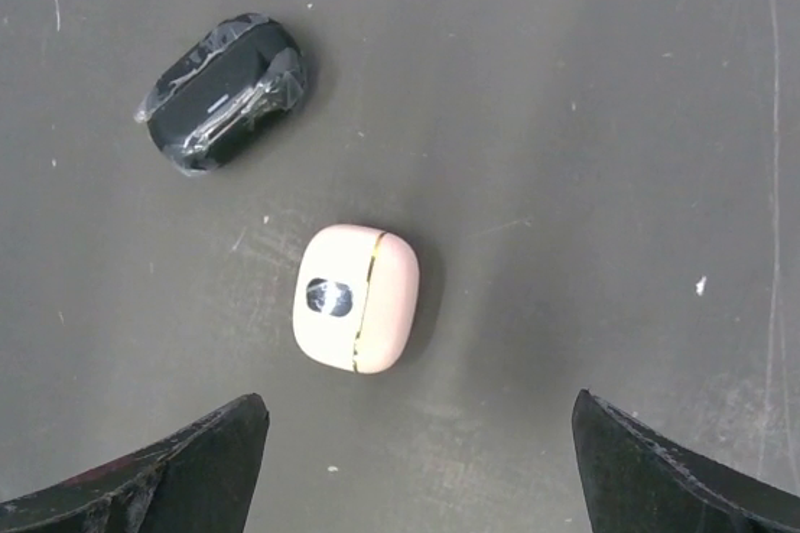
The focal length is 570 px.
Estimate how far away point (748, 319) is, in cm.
19.9
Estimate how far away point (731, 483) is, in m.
0.089
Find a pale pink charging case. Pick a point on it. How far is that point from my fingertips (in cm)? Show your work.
Where the fingertips would meet: at (418, 406), depth ≈ 14.9 cm
Pale pink charging case: at (354, 306), depth ≈ 20.3 cm
Forward = object depth - fingertip depth = 20.3 - 14.9 = 5.4 cm
Right of the fingertips ≈ -2.4 cm
Down from the fingertips ≈ -2.8 cm
Straight-line distance = √(forward² + right² + down²) = √(5.4² + (-2.4)² + (-2.8)²) = 6.5 cm
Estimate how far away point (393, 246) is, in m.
0.203
